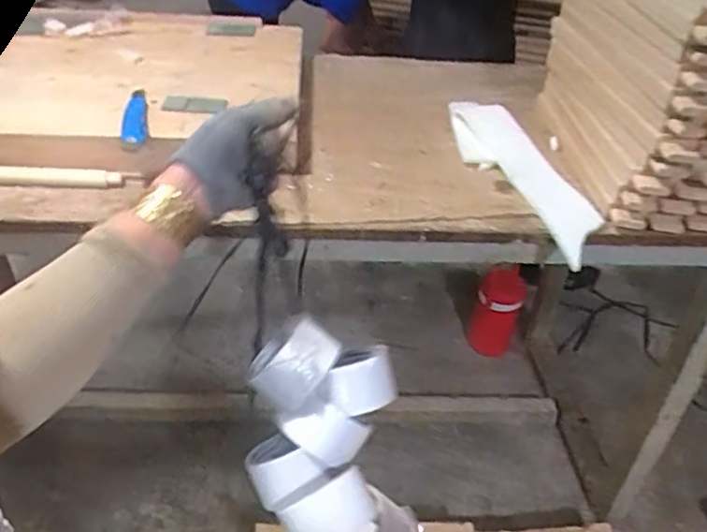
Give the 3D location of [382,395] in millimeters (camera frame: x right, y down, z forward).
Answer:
(27, 121, 573)

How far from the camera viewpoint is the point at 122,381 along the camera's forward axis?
1.659 metres

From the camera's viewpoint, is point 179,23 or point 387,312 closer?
point 179,23

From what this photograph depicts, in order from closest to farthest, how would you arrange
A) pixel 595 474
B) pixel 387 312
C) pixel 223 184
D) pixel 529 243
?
pixel 223 184 → pixel 529 243 → pixel 595 474 → pixel 387 312

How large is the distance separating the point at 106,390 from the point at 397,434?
30.58 inches

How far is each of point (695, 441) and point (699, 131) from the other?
1.176 m

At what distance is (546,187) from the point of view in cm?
95.0

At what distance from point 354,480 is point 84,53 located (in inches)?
38.00

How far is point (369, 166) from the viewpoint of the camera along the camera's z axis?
98.8 cm

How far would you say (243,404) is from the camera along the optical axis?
1.578 metres

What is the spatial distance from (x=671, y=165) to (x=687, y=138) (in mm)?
38

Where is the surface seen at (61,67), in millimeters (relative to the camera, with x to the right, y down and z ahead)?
(-516, -349, 1084)

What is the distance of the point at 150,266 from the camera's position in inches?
18.33

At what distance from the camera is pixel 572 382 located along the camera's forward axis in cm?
177.3

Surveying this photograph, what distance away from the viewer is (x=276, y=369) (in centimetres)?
55.8

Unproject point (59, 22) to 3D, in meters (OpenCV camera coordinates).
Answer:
(-0.595, -0.491, 1.242)

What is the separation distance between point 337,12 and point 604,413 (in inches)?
61.91

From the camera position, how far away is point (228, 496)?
1.408 metres

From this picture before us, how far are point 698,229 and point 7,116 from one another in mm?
1071

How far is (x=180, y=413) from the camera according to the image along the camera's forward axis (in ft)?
5.217

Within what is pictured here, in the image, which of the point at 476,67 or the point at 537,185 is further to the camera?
the point at 476,67

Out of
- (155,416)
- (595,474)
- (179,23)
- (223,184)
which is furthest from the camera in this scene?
(155,416)

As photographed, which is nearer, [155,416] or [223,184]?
[223,184]
